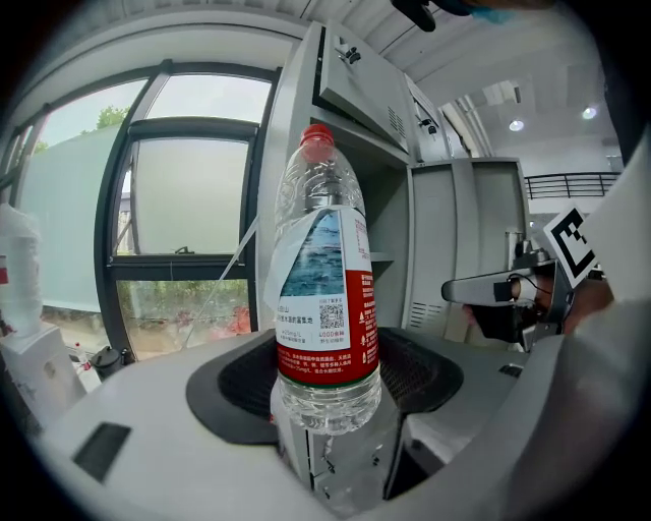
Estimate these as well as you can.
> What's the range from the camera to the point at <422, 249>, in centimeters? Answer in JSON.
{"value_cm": 30.9}
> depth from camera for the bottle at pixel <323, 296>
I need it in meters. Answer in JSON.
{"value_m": 0.065}
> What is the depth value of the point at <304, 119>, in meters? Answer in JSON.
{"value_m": 0.181}
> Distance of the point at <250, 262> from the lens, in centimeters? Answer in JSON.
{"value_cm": 75.6}
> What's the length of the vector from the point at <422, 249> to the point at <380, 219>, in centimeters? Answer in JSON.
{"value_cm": 14.7}
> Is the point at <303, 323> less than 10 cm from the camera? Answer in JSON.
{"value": true}
